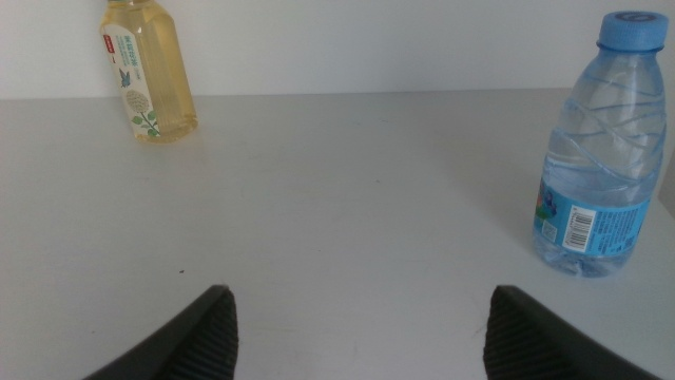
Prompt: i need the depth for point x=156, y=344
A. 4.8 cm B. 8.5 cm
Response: B.

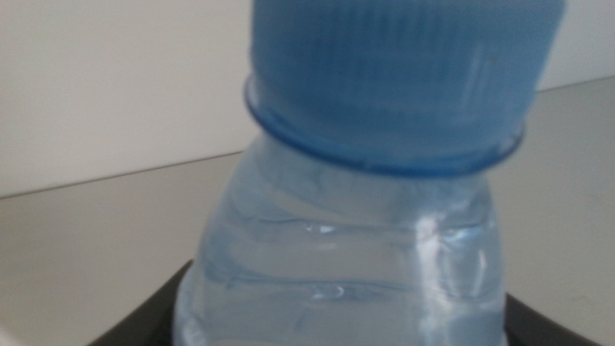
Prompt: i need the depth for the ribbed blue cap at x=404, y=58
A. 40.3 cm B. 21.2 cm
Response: A.

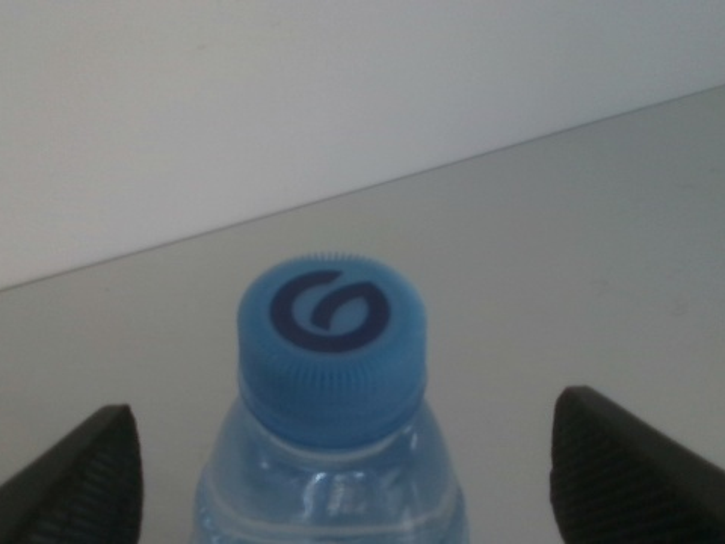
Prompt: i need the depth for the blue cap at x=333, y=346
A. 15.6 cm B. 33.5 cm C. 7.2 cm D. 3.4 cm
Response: B.

